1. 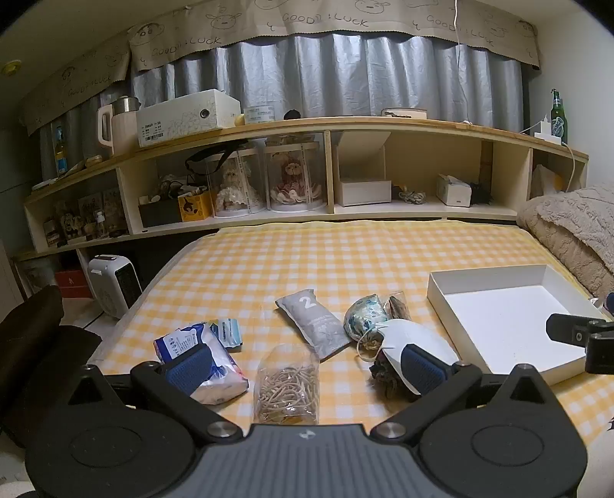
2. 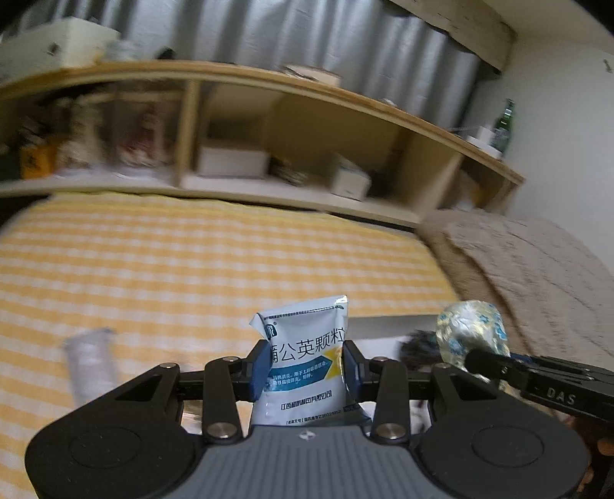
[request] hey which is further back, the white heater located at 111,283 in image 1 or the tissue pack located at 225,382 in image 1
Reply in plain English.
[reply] Comparing the white heater located at 111,283 in image 1 with the tissue pack located at 225,382 in image 1, the object at greater depth is the white heater.
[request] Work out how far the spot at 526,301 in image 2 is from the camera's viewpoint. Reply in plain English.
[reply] The spot at 526,301 in image 2 sits 0.473 meters from the camera.
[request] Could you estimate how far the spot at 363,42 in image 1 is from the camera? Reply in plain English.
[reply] From where the picture was taken, the spot at 363,42 in image 1 is about 0.819 meters away.
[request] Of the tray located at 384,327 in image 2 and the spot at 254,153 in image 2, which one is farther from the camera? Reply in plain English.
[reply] Comparing how far the spot at 254,153 in image 2 and the tray located at 384,327 in image 2 are from the camera, the farther is the spot at 254,153 in image 2.
